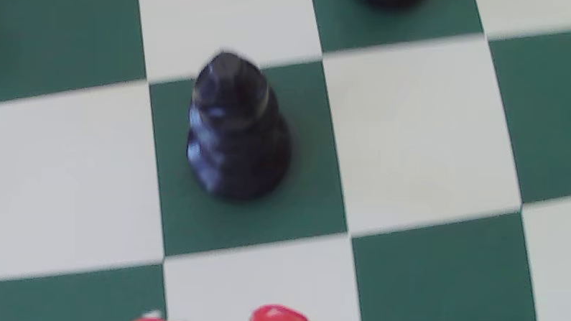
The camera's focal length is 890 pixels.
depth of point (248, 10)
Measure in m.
The camera is 0.20 m from point (248, 10).
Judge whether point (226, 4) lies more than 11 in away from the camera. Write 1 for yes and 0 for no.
0
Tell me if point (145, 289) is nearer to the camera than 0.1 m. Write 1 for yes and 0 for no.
0
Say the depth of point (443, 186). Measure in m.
Point (443, 186) sits about 0.18 m away.
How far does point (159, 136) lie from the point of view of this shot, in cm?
Point (159, 136) sits about 19 cm away.
